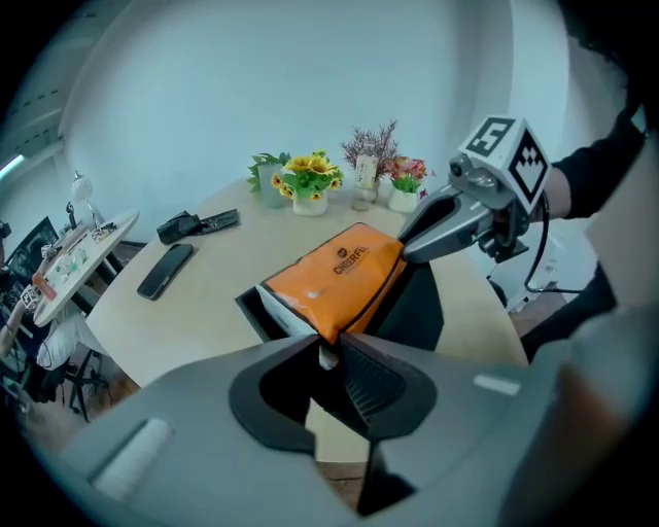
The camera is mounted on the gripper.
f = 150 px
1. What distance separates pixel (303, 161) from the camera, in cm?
Looks like 37.7 cm.
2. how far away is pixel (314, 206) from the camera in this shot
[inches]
I'd say 17.3 in.
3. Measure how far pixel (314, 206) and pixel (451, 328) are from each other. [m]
Just about 0.437 m.
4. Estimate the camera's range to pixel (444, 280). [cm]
Roughly 29.3 cm.
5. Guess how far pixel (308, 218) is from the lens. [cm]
45.3 cm.
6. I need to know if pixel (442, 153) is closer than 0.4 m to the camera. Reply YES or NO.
NO.
